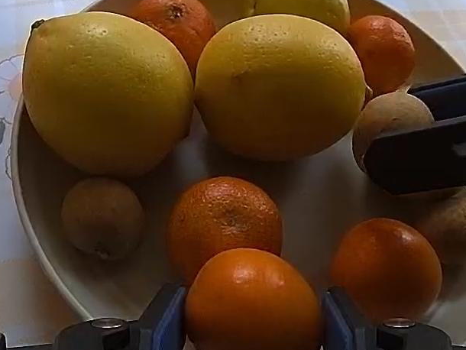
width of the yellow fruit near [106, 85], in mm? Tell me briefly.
The yellow fruit near [106, 85] is roughly 56 millimeters across.

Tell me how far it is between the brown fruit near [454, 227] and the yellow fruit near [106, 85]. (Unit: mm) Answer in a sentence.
The actual distance between the brown fruit near [454, 227] and the yellow fruit near [106, 85] is close to 131 millimeters.

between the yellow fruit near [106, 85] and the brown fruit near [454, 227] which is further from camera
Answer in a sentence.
Out of the yellow fruit near [106, 85] and the brown fruit near [454, 227], the one further from the camera is the brown fruit.

